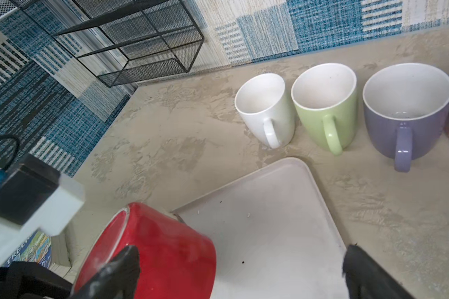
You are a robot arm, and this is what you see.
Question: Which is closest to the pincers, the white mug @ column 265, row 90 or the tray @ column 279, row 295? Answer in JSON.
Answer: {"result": "tray"}

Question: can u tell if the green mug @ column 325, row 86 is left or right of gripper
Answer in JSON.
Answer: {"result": "right"}

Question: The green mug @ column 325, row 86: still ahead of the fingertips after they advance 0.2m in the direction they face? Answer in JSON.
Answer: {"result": true}

